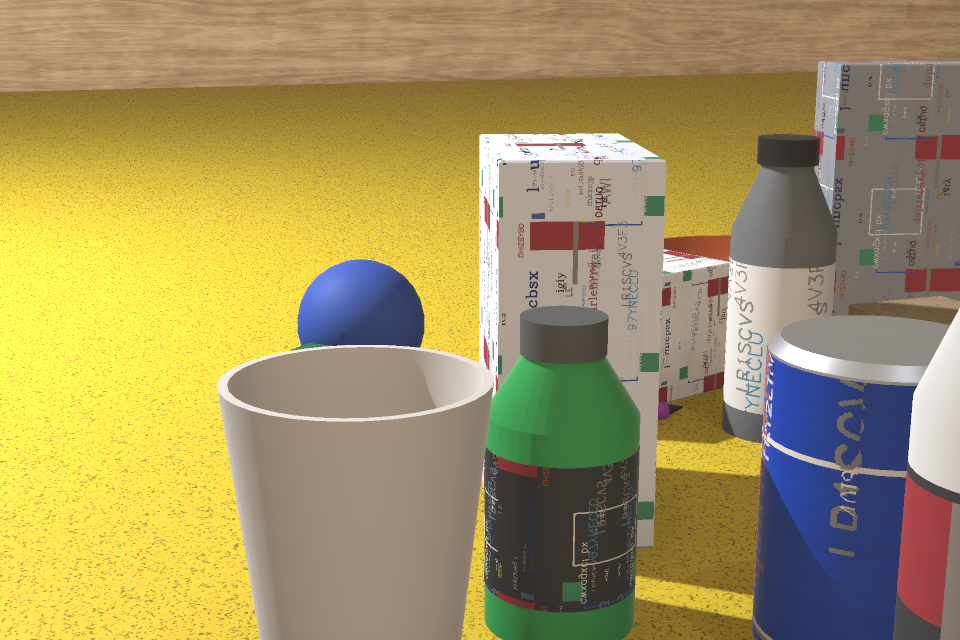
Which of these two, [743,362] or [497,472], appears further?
[743,362]

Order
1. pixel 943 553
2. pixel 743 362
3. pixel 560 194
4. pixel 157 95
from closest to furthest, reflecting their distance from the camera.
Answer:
pixel 943 553 → pixel 560 194 → pixel 743 362 → pixel 157 95

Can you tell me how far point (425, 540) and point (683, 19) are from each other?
3.606 meters

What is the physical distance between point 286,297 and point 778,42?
3246mm

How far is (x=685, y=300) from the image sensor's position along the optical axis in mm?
731

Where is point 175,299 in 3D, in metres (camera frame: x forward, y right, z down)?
(0.987, -0.224, -0.015)

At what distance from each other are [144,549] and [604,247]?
221 millimetres

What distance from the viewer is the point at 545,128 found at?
89.75 inches

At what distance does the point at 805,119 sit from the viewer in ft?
8.071

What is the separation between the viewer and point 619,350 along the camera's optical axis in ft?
1.716

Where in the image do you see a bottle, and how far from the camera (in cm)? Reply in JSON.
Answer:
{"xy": [774, 270], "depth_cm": 65.0}

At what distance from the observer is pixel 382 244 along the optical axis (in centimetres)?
120.8

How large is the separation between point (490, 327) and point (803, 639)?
0.188 m

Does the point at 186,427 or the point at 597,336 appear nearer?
the point at 597,336

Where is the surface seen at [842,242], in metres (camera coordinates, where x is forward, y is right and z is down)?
(0.786, 0.212, -0.045)

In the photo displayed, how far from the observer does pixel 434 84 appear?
341.8 cm

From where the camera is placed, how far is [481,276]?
602 millimetres

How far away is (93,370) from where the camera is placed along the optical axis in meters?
0.799
